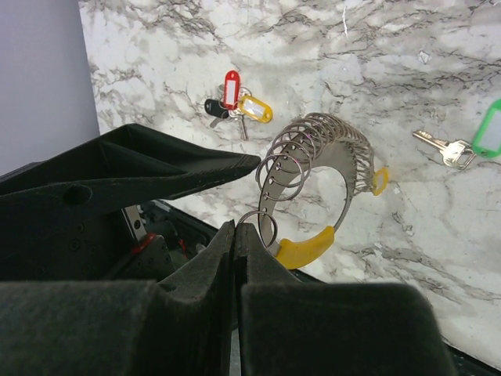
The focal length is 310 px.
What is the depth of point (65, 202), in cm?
11.4
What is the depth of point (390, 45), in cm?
27.1
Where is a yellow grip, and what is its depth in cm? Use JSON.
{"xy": [294, 254], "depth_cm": 19.2}
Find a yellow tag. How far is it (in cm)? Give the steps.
Position in the image: (251, 106)
Edges: (252, 117), (260, 100)
Span in the image = sqrt((260 - 252)**2 + (117 - 100)**2) = 19 px
True span ~ 2.3 cm
Distance from the camera = focal length * true span / span in the image = 310 * 2.3 / 19 = 37.5 cm
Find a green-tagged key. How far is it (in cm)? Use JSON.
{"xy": [486, 145], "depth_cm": 24.7}
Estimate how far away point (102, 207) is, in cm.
12.2
